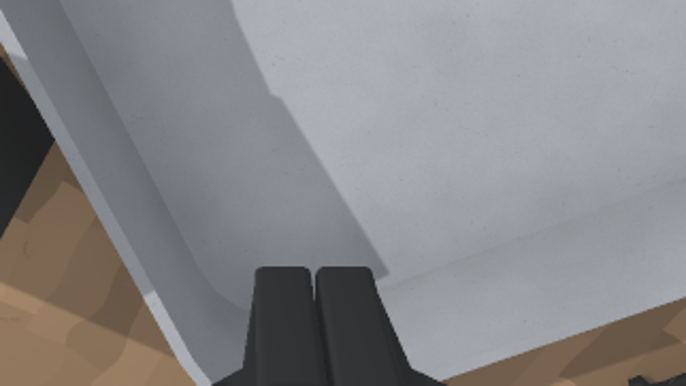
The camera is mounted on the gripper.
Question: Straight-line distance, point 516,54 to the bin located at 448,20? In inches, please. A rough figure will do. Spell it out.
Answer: one inch

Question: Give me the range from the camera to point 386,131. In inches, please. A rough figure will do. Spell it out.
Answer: twelve inches

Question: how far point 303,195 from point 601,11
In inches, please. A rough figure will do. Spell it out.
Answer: five inches

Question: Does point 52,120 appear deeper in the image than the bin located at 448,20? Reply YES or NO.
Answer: NO

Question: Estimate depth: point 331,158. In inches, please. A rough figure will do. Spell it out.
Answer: twelve inches

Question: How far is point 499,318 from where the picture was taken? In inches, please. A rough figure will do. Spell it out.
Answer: eleven inches

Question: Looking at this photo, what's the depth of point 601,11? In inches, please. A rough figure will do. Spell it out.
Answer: eleven inches

